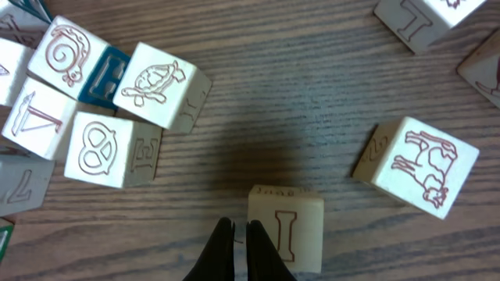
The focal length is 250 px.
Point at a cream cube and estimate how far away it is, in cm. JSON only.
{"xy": [416, 164], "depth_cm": 9.6}
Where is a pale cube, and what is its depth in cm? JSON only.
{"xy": [76, 62], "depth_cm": 11.4}
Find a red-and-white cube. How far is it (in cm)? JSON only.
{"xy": [420, 19], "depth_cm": 10.7}
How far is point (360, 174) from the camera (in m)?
0.116
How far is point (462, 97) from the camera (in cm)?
12.3
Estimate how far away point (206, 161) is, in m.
0.136
